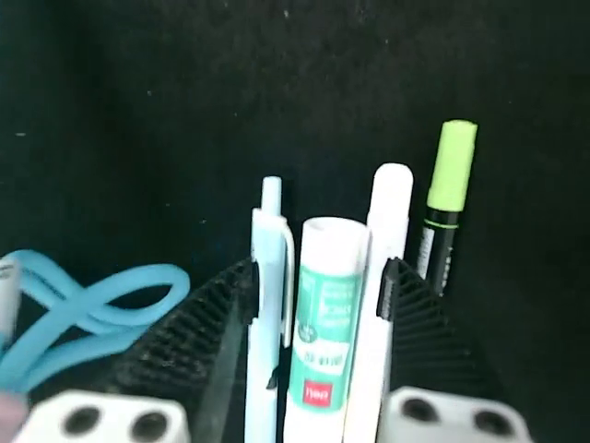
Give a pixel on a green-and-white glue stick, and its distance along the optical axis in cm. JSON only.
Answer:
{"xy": [327, 314], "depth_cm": 12.8}

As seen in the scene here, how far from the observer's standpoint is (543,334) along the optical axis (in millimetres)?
147

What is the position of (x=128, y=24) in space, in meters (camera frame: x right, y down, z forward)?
(-0.054, -0.061, 0.128)

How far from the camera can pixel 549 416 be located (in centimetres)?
15.4

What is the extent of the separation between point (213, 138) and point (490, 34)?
0.091 m

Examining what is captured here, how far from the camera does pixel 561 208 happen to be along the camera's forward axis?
0.136 meters

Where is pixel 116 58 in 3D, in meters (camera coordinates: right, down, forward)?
(-0.059, -0.051, 0.130)

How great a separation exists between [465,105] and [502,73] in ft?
0.047

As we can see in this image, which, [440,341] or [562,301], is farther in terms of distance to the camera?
[562,301]

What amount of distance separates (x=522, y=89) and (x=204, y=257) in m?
0.116

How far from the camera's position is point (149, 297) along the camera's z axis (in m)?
0.148

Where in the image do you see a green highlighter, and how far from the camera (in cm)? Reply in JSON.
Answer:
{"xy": [449, 194], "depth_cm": 13.2}

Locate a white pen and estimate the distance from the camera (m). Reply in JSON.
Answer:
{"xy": [267, 295], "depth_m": 0.131}

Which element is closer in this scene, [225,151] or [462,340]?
[462,340]

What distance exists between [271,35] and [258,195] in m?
0.050

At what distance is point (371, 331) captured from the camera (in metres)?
0.133

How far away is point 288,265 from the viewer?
0.133m

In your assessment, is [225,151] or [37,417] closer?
[37,417]

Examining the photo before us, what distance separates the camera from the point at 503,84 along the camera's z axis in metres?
0.129

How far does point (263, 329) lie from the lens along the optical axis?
0.438ft
